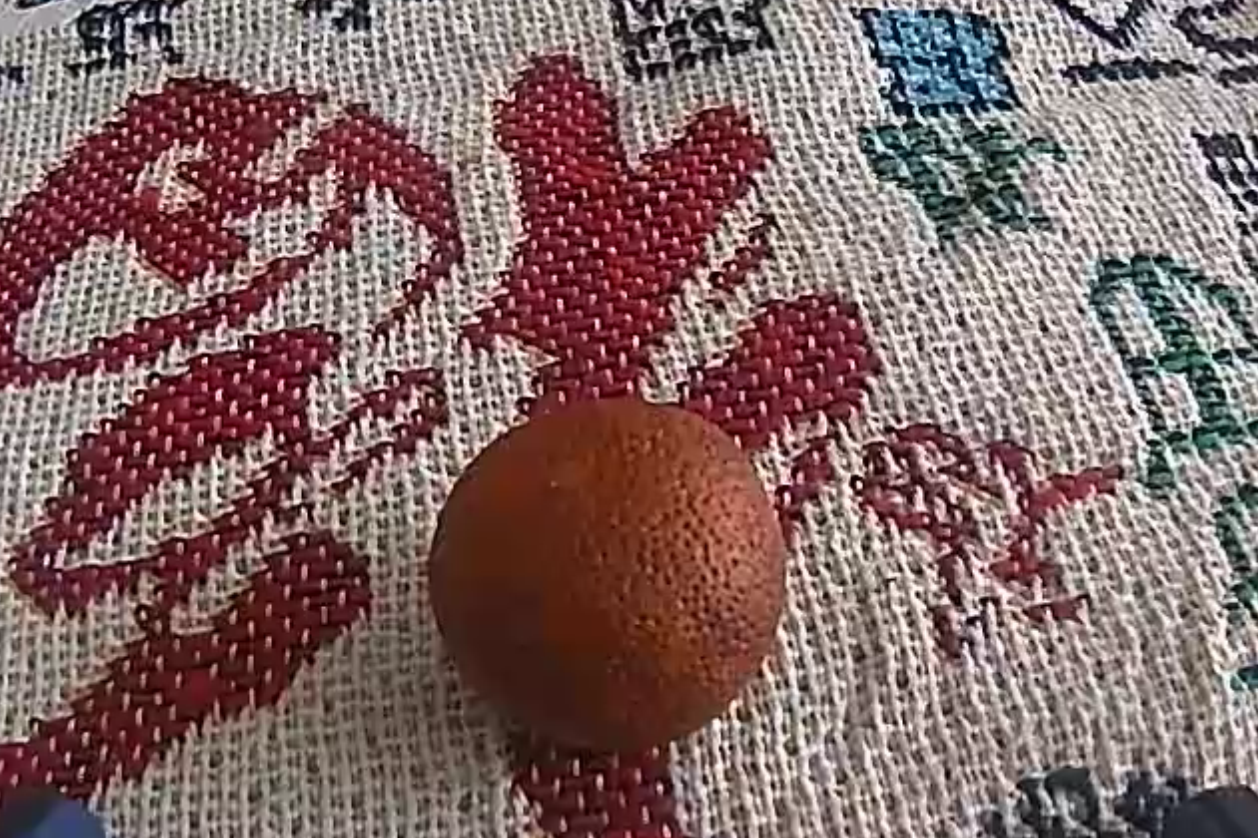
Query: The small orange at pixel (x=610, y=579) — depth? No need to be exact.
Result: 4 inches
